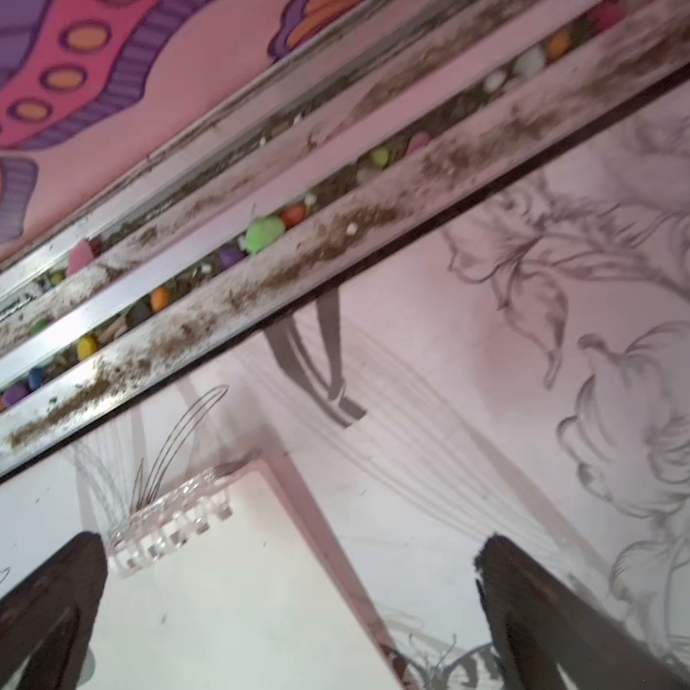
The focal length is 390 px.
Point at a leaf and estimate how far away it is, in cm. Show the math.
Pixel: (536, 312)
Opposite edges: (511, 326), (564, 333)
Apparent span = sqrt((564 - 511)^2 + (333 - 326)^2) = 53 px
Physical span: about 1.6 cm
Depth = focal length * physical span / apparent span = 390 * 1.6 / 53 = 11.8 cm
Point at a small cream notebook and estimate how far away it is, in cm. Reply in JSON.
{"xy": [226, 609], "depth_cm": 13.2}
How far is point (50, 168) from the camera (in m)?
0.141
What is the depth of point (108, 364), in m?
0.152
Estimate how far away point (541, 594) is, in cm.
7.3
